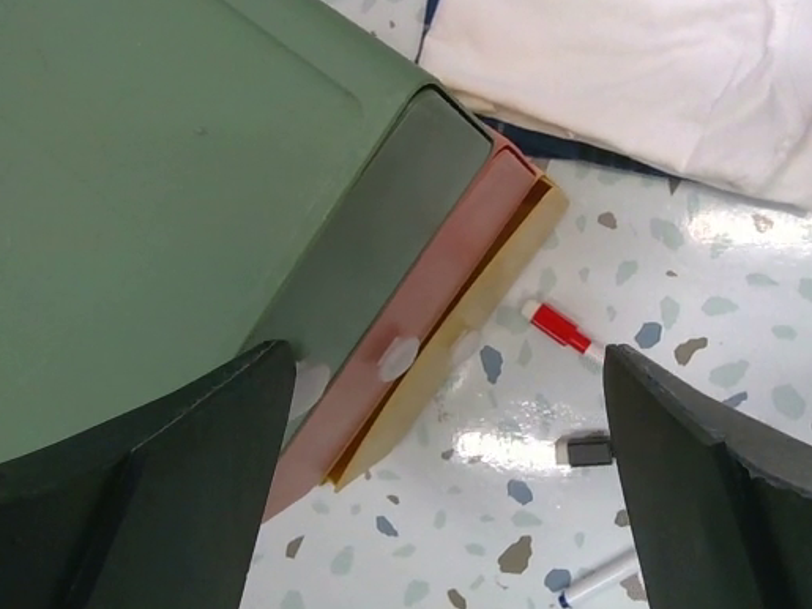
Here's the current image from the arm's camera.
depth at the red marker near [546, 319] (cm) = 33.4
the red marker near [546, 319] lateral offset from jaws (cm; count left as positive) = -4.4
